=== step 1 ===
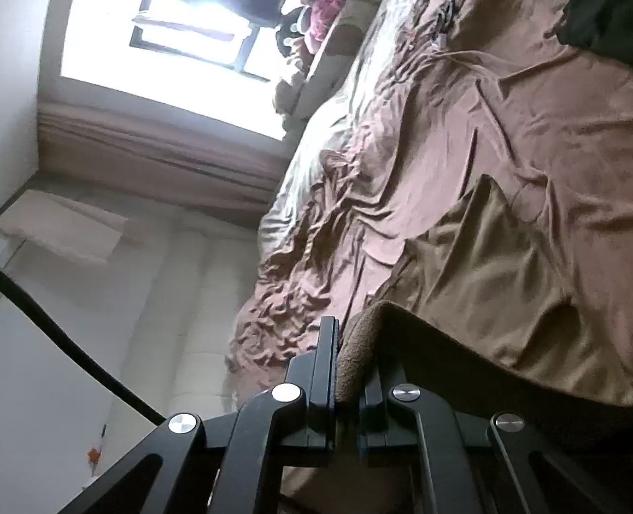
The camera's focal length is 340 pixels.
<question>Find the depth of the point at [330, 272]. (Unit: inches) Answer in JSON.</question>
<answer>{"value_in": 34.6}</answer>
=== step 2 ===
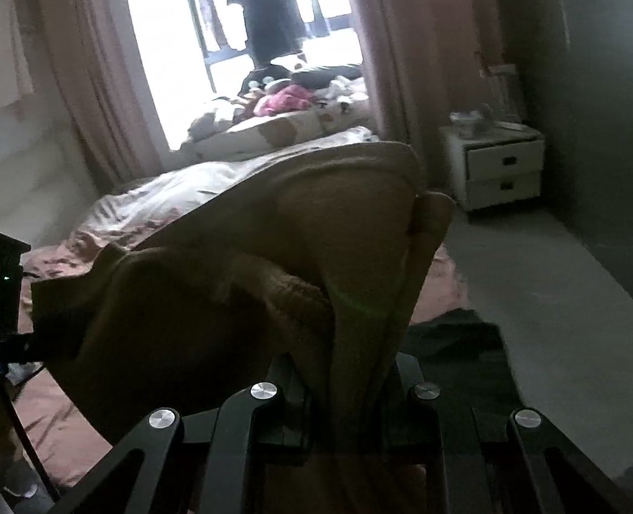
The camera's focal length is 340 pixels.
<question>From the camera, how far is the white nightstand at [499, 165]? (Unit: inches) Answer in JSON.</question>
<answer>{"value_in": 52.4}</answer>
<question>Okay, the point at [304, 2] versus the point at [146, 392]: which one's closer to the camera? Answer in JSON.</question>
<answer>{"value": "point at [146, 392]"}</answer>
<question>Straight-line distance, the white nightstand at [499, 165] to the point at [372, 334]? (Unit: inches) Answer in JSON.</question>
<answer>{"value_in": 59.9}</answer>
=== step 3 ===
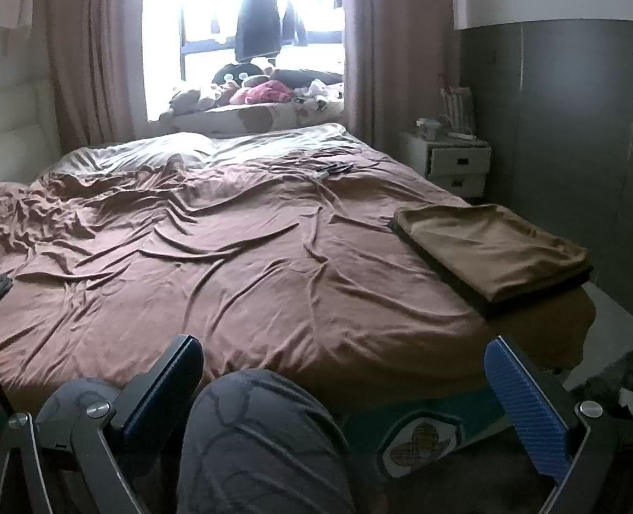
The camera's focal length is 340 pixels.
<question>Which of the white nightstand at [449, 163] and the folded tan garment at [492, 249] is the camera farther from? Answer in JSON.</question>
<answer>{"value": "white nightstand"}</answer>
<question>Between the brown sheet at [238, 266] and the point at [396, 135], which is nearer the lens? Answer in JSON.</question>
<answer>{"value": "brown sheet at [238, 266]"}</answer>
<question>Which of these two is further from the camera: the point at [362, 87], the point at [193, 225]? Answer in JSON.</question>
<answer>{"value": "point at [362, 87]"}</answer>
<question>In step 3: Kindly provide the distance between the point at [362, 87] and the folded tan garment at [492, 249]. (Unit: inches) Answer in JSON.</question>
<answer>{"value_in": 66.8}</answer>
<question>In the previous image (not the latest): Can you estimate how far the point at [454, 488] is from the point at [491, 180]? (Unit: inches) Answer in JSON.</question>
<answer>{"value_in": 61.7}</answer>
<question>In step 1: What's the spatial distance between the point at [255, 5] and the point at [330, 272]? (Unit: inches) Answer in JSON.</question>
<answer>{"value_in": 68.8}</answer>
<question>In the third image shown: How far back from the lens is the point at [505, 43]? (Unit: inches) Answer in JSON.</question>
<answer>{"value_in": 56.4}</answer>
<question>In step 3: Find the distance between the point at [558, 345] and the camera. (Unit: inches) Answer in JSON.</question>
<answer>{"value_in": 16.0}</answer>
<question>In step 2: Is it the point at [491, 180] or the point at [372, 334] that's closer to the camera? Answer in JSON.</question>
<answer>{"value": "point at [372, 334]"}</answer>
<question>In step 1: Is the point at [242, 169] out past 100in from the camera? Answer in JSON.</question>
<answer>{"value": false}</answer>
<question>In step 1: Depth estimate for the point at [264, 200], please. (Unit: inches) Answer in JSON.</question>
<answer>{"value_in": 78.6}</answer>
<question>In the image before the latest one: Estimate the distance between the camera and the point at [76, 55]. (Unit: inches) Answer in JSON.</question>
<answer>{"value_in": 48.9}</answer>
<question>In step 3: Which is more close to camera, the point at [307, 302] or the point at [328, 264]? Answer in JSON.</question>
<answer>{"value": "point at [307, 302]"}</answer>
